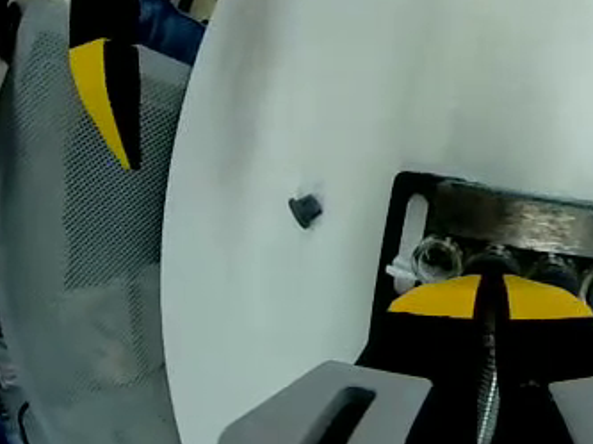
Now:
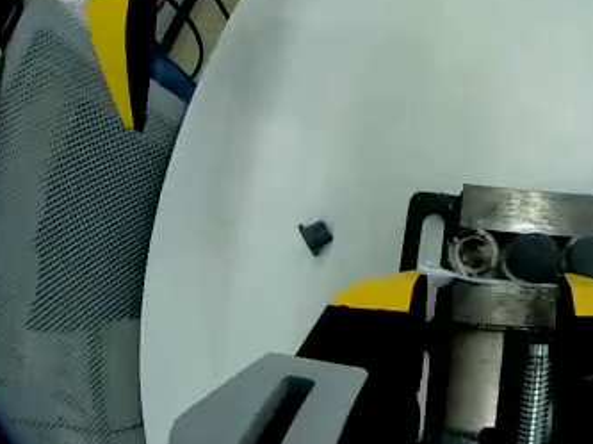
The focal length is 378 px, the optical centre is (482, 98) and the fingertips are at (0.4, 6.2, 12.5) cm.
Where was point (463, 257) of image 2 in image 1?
[427, 264]
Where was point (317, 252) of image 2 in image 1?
[306, 225]
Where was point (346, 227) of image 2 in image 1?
[336, 201]
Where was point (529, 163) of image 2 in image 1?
[527, 152]
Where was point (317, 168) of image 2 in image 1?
[311, 140]
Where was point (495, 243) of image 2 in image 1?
[460, 254]
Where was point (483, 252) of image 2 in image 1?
[448, 261]
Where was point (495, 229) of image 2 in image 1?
[465, 235]
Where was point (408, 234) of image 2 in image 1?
[391, 214]
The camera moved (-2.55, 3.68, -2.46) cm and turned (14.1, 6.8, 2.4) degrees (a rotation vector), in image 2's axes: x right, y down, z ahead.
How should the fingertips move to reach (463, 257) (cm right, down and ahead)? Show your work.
Match in image 1: (427, 264)
Lens distortion: significant, but it mostly cancels in the depth
Corrected for the turn = (427, 264) rotated by (-14.1, -6.8, -2.4) degrees = (378, 402)
Disparity in y = 402 - 257 = 145 px
Pixels from centre = 402 - 98 = 304 px
Depth = (focal length * move down - pixels from centre * move ahead) / disparity = (378 * 3.68 - 304 * (-2.46)) / 145 = (1391.04 - (-747.84)) / 145 = 2138.88 / 145 = 14.8 cm
Right of the camera ≈ -0.8 cm
Down from the camera ≈ 6.7 cm
Offset = (right, down, depth) - fingertips = (-0.8, 6.7, 14.8) - (0.4, 6.2, 12.5) = (-1.2, 0.5, 2.3) cm
Would the fingertips close on that exact spot? no
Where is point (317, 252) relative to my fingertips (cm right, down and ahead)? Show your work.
Match in image 1: (306, 225)
Lens distortion: significant, but it mostly cancels in the depth
Corrected for the turn = (306, 225) rotated by (-14.1, -6.8, -2.4) degrees = (228, 365)
Disparity in y = 365 - 252 = 113 px
Pixels from centre = 365 - 98 = 267 px
Depth = (focal length * move down - pixels from centre * move ahead) / disparity = (378 * 3.68 - 267 * (-2.46)) / 113 = (1391.04 - (-656.82)) / 113 = 2047.86 / 113 = 18.1 cm
Right of the camera ≈ -9.1 cm
Down from the camera ≈ 8.5 cm
Offset = (right, down, depth) - fingertips = (-9.1, 8.5, 18.1) - (0.4, 6.2, 12.5) = (-9.5, 2.3, 5.6) cm
Would the fingertips close on that exact spot? no
